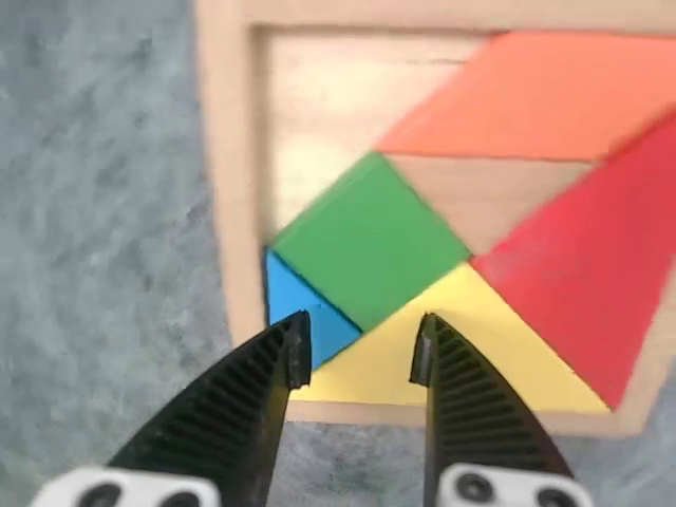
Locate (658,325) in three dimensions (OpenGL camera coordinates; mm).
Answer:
(82, -19, -126)

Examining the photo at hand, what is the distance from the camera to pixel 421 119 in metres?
0.10

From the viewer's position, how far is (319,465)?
0.17 metres

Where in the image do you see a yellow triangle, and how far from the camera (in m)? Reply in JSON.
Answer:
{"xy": [511, 354], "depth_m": 0.132}

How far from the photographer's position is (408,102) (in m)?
0.11

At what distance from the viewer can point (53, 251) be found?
136 mm

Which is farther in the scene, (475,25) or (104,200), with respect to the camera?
(104,200)

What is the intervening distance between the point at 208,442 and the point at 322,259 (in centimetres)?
5.3

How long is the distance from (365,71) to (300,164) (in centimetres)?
2.7

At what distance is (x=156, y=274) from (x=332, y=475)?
96 millimetres

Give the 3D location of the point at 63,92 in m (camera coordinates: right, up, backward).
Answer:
(-0.068, 0.039, -0.115)

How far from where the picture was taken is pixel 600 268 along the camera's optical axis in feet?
0.39

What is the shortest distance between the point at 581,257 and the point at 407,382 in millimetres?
59

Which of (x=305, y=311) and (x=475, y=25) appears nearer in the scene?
(x=475, y=25)

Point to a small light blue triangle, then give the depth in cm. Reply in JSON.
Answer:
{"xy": [296, 305], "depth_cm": 12.9}

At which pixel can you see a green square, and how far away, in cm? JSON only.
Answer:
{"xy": [364, 238], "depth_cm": 11.8}

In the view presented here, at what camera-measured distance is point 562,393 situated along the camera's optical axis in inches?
5.42

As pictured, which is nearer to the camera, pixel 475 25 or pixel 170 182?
pixel 475 25

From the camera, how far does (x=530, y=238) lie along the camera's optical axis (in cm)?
11.6

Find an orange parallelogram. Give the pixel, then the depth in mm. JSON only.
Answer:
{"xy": [528, 94], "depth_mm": 101}

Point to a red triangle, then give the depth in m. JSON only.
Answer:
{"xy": [581, 276], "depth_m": 0.120}

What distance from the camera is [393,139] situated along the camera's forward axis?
0.11 metres
